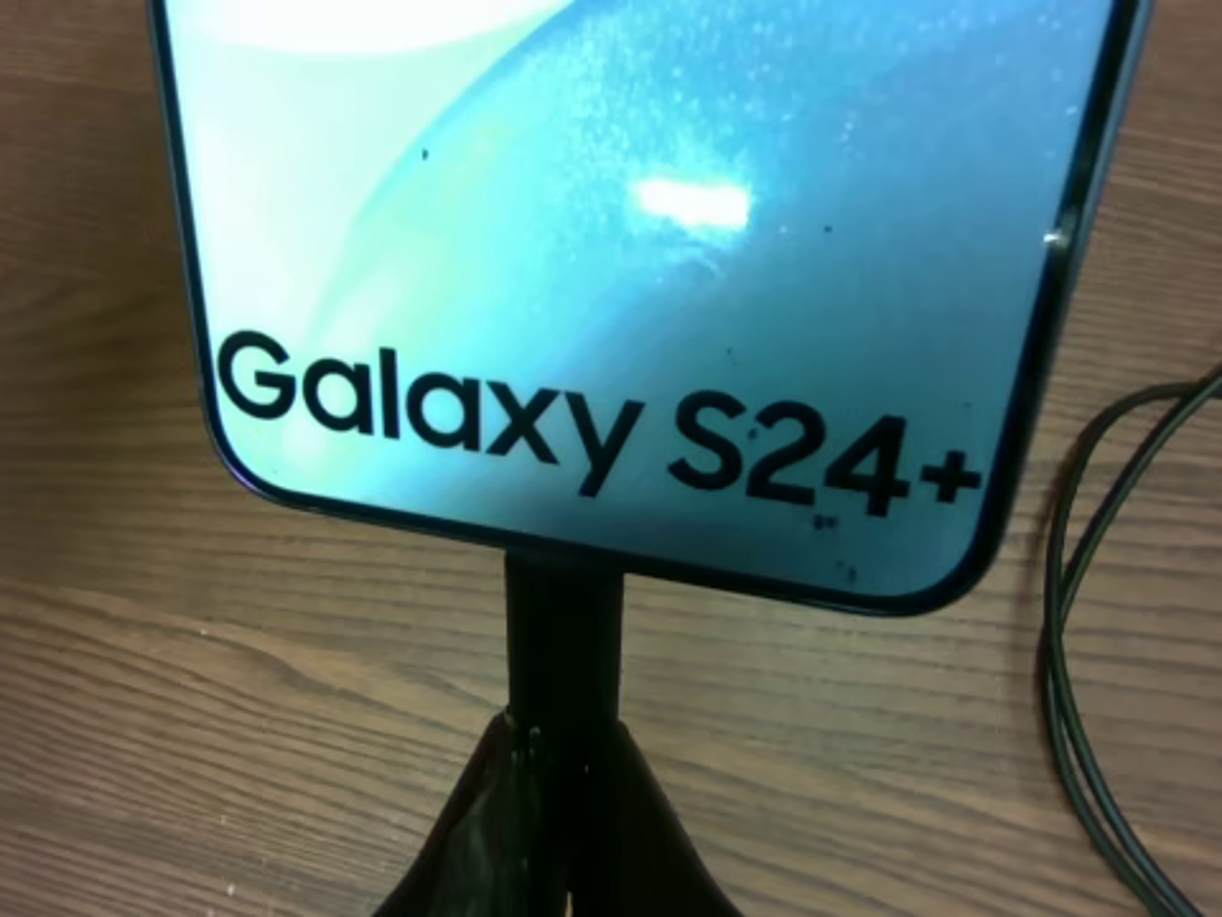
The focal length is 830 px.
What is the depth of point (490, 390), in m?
0.070
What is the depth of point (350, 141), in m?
0.066
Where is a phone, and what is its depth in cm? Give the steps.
Position in the image: (635, 253)
Edges: (192, 306), (1062, 306)
Span in the image = 1062 - 192 = 870 px
Actual span ~ 7.2 cm
Depth = focal length * actual span / span in the image = 830 * 7.2 / 870 = 6.9 cm
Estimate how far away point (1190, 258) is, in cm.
29.2
